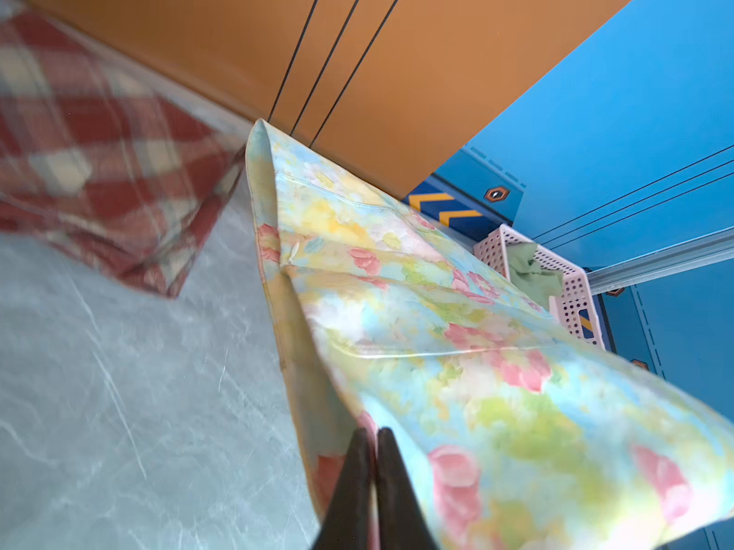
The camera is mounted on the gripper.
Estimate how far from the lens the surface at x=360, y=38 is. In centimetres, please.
36.9
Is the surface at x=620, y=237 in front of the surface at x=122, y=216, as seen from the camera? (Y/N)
N.
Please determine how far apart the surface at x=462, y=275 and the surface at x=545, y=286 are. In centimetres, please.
55.2
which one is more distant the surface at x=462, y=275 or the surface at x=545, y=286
surface at x=545, y=286
